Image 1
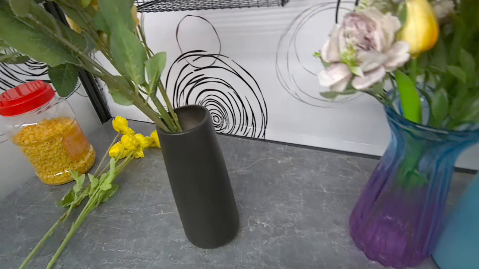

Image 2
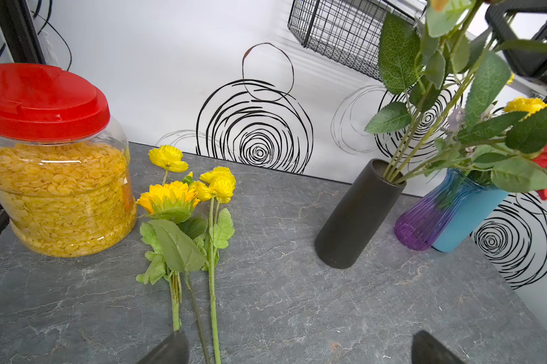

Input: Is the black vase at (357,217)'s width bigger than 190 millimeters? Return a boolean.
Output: False
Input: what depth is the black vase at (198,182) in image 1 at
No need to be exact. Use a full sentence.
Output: The distance from the camera to the black vase at (198,182) in image 1 is 337 millimeters.
